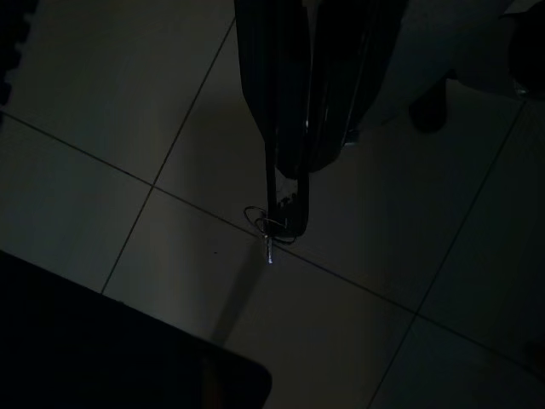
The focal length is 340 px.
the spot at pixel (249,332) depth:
0.728 m
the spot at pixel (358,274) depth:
0.724 m
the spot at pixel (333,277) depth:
0.722 m
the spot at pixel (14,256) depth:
0.681 m
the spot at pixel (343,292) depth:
0.728 m
